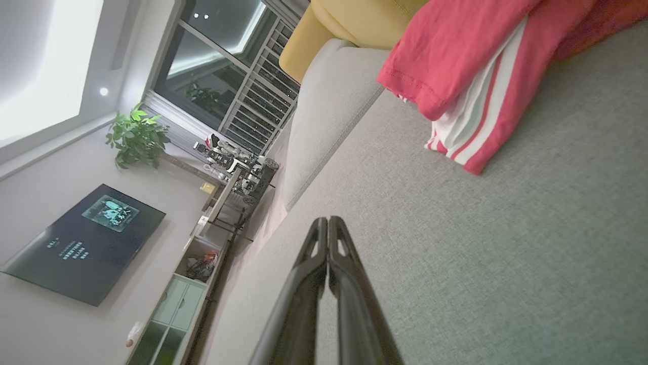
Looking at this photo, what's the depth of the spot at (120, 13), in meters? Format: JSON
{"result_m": 2.72}
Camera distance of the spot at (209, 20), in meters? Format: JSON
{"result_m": 3.40}
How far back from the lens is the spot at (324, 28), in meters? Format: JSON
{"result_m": 2.46}
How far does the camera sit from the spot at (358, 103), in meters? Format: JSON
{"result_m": 0.64}
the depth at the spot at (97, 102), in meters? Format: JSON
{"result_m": 3.18}
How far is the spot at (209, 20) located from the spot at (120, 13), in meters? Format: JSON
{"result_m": 1.08}
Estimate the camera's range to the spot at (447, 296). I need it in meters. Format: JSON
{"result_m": 0.17}
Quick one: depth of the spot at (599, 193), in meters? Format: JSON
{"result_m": 0.13}
